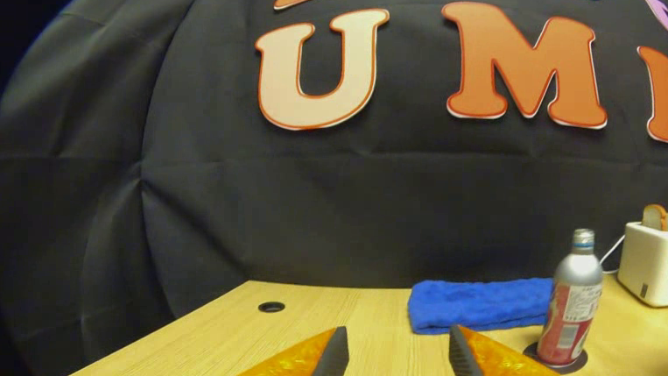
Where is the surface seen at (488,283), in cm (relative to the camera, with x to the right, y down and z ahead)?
(29.2, 20.8, 44.9)

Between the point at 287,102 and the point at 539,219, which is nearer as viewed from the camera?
the point at 539,219

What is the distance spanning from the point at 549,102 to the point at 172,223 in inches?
35.73

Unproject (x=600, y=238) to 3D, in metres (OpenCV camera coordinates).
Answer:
(0.544, 0.109, 0.376)

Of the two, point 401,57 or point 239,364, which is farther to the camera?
point 401,57

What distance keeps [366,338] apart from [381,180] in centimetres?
32.7

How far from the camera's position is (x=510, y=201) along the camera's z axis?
1.500 feet

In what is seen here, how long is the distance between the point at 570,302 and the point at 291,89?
635 millimetres

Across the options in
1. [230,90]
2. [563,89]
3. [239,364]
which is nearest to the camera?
[239,364]

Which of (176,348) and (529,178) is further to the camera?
(529,178)

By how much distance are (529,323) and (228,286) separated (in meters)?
0.677

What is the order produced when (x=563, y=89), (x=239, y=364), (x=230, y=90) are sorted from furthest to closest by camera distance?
(x=230, y=90) > (x=563, y=89) > (x=239, y=364)

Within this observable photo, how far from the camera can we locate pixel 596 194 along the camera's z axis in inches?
14.73

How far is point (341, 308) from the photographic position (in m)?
0.483

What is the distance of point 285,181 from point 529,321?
54.7 cm

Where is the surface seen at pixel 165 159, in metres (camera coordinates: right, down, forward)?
(-0.439, -0.092, 0.628)

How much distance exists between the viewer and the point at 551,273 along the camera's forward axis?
432 mm

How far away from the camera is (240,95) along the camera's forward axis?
23.92 inches

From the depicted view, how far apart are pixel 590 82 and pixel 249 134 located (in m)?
0.746

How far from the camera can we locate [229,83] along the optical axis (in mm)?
613

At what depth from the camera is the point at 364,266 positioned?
56.9cm

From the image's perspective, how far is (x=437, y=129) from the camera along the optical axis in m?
0.493

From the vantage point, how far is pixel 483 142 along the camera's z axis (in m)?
0.465
